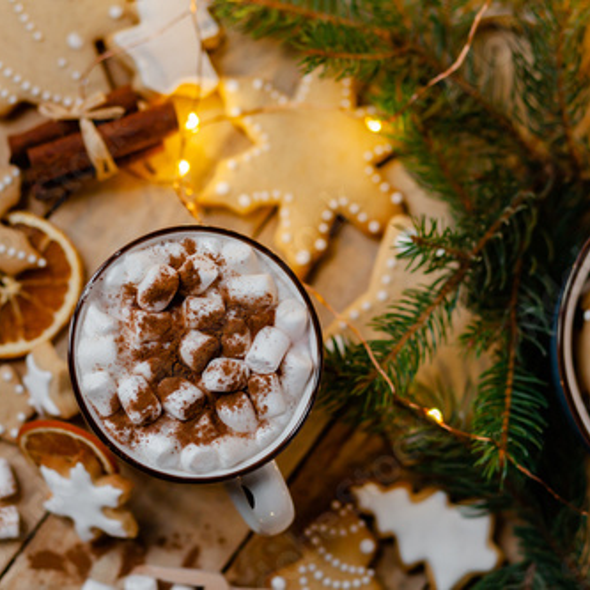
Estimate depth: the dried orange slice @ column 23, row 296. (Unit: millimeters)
about 455 mm
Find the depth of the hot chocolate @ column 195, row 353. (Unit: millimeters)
about 386 mm
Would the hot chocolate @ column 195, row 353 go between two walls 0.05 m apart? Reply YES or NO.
NO
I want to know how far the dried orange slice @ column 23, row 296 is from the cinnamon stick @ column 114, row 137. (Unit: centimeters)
about 7 cm
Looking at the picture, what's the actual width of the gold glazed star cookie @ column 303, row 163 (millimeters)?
about 81 mm
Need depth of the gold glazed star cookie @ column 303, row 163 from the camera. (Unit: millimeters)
about 460 mm
